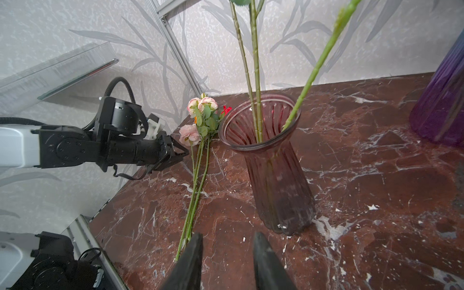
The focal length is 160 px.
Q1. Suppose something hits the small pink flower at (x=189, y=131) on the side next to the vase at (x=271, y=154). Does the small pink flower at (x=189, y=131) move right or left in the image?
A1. left

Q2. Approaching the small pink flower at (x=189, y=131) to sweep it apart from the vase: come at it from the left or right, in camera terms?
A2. right

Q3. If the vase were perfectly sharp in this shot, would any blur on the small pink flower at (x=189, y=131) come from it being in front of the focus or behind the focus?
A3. behind the focus

